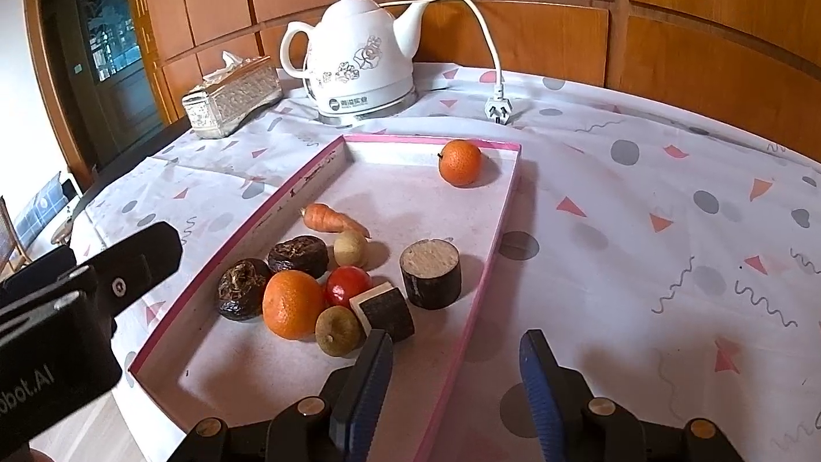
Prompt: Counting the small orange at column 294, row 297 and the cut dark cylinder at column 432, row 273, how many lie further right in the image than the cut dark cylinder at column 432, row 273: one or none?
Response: None

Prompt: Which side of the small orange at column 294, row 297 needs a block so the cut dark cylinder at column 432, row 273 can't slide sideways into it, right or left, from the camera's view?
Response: Right

